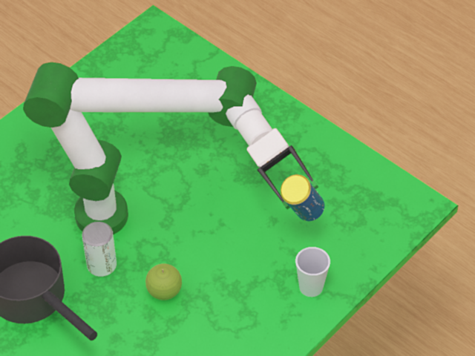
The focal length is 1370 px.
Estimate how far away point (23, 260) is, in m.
3.048
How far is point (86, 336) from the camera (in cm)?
280.1
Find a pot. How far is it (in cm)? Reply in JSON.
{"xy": [34, 283], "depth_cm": 301.5}
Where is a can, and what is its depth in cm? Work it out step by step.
Location: (302, 198)
Edges: (290, 208), (314, 187)
Span in the image = √((314 - 290)² + (208 - 187)²) = 32 px
Actual span ≈ 6.5 cm
Distance = focal length · actual span / span in the image = 1370 · 6.5 / 32 = 278.3 cm
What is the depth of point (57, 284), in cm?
292.5
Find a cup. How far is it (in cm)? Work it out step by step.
Location: (312, 270)
Edges: (313, 247), (313, 296)
Span in the image = 296 - 247 = 49 px
Actual span ≈ 11.0 cm
Distance = focal length · actual span / span in the image = 1370 · 11.0 / 49 = 307.6 cm
